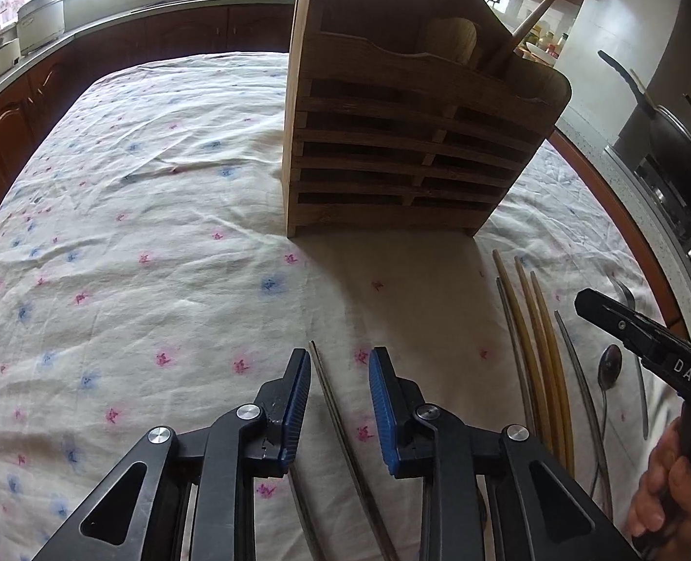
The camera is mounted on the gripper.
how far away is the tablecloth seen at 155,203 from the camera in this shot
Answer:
I'd estimate 164 millimetres.
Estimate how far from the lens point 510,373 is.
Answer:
The camera is 153 millimetres from point 510,373.
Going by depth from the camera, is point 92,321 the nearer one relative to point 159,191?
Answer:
yes
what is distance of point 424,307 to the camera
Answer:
Its depth is about 166 millimetres.
